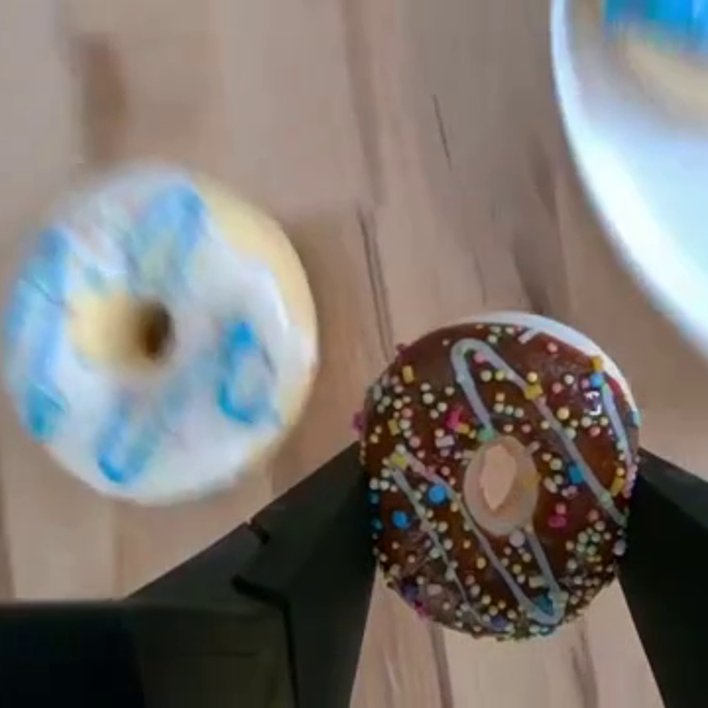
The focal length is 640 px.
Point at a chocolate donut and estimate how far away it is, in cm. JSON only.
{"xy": [498, 419], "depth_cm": 8.8}
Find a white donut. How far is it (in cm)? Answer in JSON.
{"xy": [162, 317], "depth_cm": 16.0}
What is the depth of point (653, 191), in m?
0.149
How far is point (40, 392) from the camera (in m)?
0.158
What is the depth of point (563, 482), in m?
0.088
